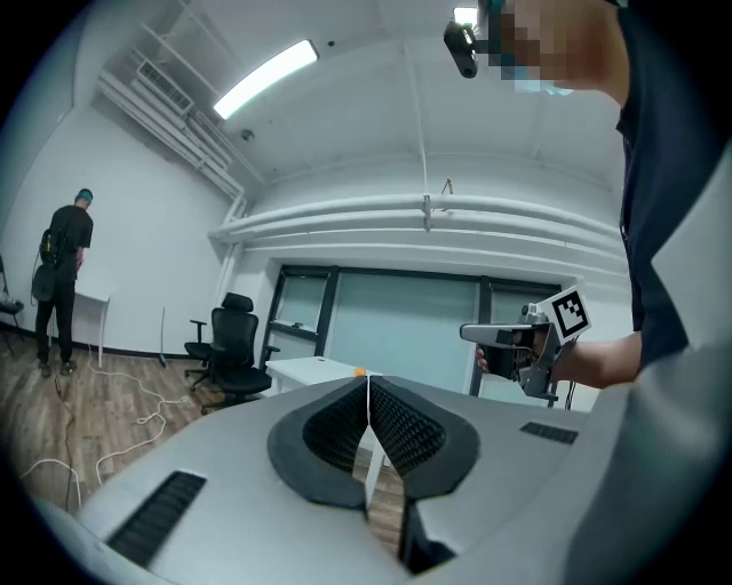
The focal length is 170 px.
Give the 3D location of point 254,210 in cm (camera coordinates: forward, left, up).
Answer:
(260.1, 202.7, 145.2)

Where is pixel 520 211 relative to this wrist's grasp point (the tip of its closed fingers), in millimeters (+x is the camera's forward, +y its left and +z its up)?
(813, -1076, 621)

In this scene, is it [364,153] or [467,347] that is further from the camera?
[364,153]

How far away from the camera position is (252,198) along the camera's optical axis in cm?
261.3

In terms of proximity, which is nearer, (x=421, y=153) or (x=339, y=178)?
(x=421, y=153)

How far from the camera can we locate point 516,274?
4.562ft

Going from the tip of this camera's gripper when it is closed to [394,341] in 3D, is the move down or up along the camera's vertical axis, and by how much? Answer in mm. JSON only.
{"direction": "down", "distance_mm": 486}

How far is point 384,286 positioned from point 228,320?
1.755m

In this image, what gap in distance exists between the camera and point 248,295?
2.201 metres

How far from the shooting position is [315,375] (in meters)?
1.038

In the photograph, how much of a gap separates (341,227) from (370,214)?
13.42 inches

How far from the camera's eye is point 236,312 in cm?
158.4

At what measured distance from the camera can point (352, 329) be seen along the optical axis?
2.002m

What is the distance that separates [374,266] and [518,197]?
1826 mm

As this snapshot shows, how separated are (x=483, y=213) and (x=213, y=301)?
3574 millimetres

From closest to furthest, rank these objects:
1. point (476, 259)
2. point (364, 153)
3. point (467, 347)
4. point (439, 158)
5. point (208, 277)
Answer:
point (476, 259)
point (467, 347)
point (439, 158)
point (364, 153)
point (208, 277)

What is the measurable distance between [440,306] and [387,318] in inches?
23.61

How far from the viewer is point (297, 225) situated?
172.2 cm

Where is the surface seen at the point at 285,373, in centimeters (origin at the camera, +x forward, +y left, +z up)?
(97.7, 52.4, -51.7)

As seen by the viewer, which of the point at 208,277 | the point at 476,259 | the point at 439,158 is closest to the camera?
the point at 476,259

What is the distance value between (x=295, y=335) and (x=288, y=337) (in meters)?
0.158

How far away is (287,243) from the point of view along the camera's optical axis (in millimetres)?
2187

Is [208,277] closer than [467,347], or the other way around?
[467,347]

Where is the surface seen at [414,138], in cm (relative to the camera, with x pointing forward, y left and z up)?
(166.2, -56.8, 187.0)

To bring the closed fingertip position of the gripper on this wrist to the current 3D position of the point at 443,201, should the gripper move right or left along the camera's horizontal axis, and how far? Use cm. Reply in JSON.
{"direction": "right", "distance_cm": 52.4}

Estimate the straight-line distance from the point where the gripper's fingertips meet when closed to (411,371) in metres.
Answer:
1.831

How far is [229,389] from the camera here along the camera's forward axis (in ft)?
3.636
